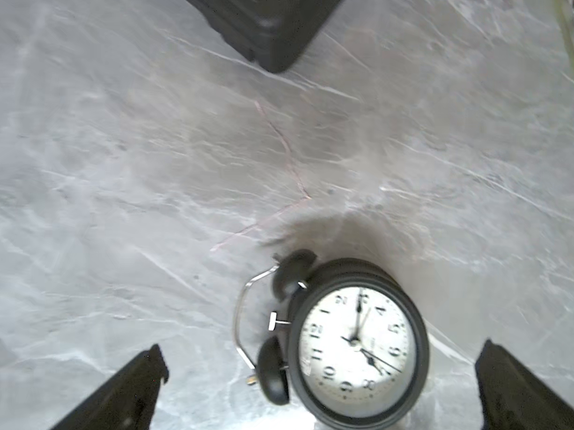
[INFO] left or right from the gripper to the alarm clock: Right
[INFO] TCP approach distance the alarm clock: 0.07 m
